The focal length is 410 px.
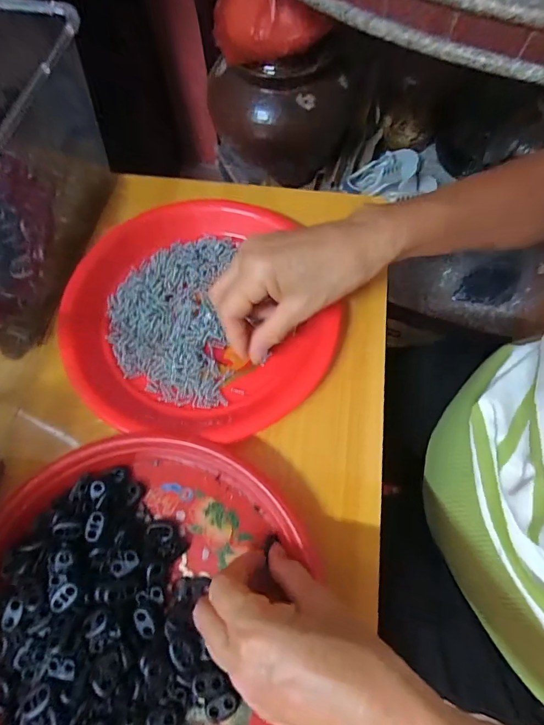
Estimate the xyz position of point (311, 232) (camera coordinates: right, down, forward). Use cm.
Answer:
(2.7, -8.7, 27.2)

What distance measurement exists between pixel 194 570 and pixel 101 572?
61 mm

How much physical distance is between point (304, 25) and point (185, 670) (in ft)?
2.735

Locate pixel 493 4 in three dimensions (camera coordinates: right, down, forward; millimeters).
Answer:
(216, -350, 398)

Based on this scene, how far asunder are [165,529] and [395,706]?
177mm

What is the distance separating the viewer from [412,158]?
925 mm

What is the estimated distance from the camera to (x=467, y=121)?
35.91 inches

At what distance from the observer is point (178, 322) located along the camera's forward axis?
1.164ft

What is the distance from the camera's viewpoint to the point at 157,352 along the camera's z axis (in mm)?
348

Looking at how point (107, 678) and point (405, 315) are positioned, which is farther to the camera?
point (405, 315)

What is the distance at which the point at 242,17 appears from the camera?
697 mm

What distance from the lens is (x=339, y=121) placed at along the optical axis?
2.918 feet

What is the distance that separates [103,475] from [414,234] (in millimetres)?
283

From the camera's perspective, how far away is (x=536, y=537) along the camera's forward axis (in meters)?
0.260

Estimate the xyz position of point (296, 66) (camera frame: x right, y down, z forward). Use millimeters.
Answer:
(44, -527, 725)

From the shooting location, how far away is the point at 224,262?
0.384m

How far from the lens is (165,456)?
316 millimetres

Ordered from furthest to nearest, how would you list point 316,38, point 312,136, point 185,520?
1. point 312,136
2. point 316,38
3. point 185,520

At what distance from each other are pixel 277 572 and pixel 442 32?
0.552 meters

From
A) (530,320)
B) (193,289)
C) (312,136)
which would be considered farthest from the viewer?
(312,136)

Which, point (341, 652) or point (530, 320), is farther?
point (530, 320)

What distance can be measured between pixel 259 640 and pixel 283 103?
2.732ft

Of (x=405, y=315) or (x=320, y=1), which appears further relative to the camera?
(x=405, y=315)
